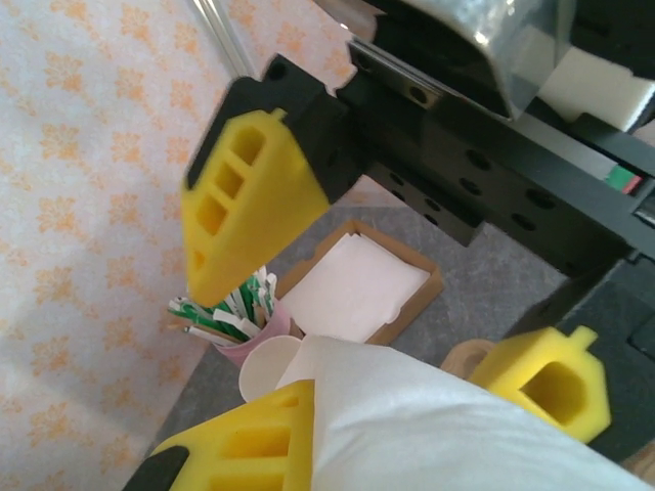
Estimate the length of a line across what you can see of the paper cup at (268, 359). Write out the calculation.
Actual size ≈ 8.2 cm
Opposite edges: (245, 399), (283, 334)
Apparent size = √((283 − 245)² + (399 − 334)²) = 75 px
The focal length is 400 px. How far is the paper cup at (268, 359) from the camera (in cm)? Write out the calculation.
Depth = focal length × actual size ÷ apparent size = 400 × 8.2 ÷ 75 = 43.7 cm
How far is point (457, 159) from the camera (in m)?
0.10
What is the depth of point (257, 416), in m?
0.07
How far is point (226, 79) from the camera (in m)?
0.76
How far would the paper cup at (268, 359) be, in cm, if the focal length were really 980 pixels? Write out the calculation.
Depth = focal length × actual size ÷ apparent size = 980 × 8.2 ÷ 75 = 107.1 cm
